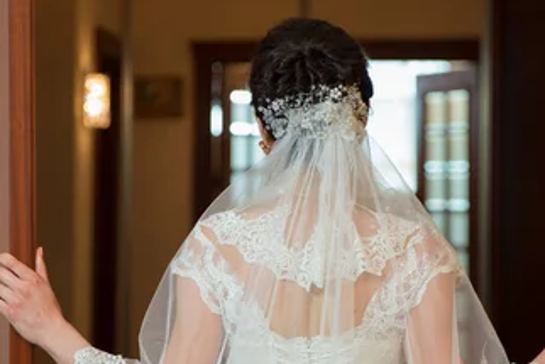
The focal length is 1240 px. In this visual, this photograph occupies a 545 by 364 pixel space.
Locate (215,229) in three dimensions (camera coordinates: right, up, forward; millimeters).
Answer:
(-97, -81, 2117)

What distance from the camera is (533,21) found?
5.46 m

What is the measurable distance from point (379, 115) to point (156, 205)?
114cm

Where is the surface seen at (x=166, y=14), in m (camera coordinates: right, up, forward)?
(-0.49, 0.78, 5.85)

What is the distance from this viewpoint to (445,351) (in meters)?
2.08

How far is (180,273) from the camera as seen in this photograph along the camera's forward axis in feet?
6.91

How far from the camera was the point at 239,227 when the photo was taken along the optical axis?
2.10 metres

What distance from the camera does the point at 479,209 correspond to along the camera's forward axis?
18.3 ft

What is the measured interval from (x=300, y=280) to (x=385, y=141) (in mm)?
3802

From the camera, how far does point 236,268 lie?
2.08m

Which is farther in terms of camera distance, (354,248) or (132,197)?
(132,197)

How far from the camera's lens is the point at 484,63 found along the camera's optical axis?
18.3 ft

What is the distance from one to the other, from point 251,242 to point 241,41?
12.8 ft

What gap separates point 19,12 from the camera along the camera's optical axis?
6.92 feet

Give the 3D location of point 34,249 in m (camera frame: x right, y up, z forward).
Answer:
(-0.41, -0.12, 2.16)

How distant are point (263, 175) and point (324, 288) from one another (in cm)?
24

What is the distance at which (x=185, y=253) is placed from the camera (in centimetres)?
213

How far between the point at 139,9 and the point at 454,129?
1.56 meters

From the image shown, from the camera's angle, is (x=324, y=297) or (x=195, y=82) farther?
(x=195, y=82)

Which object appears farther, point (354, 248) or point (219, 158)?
point (219, 158)

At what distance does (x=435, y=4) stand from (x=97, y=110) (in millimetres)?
1642
